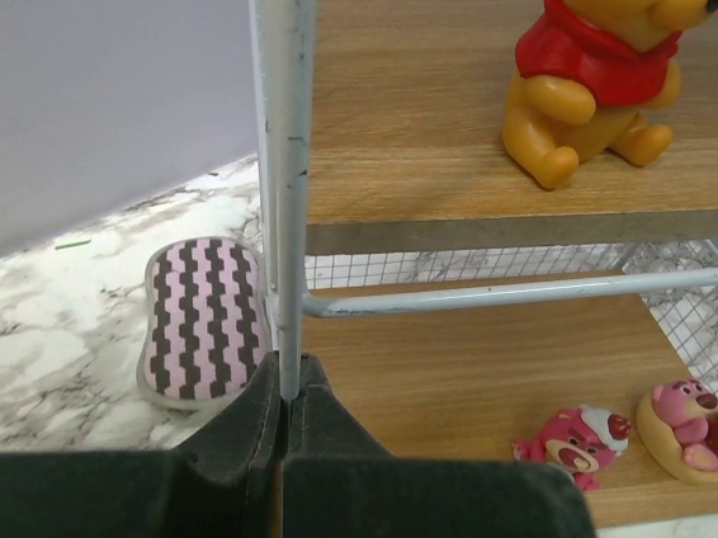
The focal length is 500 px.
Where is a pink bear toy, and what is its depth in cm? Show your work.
Position in the image: (683, 402)
Edge pixels: (685, 381), (685, 463)
Apparent size = 463 - 381 = 82 px
Real size ≈ 4.9 cm
Depth = focal length · real size / apparent size = 500 · 4.9 / 82 = 29.9 cm
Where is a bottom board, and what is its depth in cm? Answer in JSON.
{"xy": [445, 383], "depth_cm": 33.6}
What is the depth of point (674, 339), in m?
0.389
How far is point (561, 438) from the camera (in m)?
0.283
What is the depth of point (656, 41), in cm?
15.0
